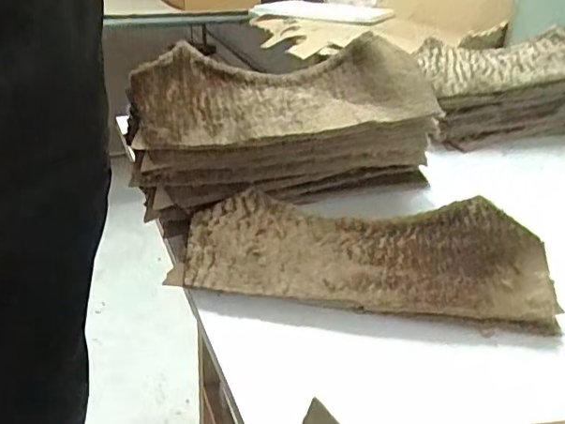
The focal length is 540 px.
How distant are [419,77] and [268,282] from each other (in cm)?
33.1

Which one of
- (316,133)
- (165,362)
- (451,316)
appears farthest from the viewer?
(165,362)

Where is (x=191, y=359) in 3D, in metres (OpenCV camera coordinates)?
(-0.231, 0.375, 1.370)

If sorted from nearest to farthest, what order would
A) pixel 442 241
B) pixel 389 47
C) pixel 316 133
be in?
pixel 442 241
pixel 316 133
pixel 389 47

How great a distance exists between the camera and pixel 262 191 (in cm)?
58.8

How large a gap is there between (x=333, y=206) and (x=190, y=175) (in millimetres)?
191

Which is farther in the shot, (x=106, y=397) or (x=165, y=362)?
(x=165, y=362)

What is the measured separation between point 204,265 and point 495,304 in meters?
0.266

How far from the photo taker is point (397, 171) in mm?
678

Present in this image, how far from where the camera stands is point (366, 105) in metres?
0.641

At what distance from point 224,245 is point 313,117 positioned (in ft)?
0.584

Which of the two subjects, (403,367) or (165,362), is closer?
(403,367)

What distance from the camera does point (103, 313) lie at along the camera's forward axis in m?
1.523

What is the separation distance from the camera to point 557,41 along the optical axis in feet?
2.946

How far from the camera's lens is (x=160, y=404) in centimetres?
123.5

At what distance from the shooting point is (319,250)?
0.531 metres

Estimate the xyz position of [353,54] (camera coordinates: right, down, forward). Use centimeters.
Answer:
(8.8, -19.3, 66.9)

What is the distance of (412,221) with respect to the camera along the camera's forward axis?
1.809 feet

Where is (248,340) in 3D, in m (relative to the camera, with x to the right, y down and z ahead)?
(-0.032, 0.120, 0.505)

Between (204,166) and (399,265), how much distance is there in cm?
22.1

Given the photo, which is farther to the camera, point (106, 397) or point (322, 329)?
point (106, 397)

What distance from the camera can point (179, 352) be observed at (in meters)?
1.399

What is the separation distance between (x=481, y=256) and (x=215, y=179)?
27.5 cm
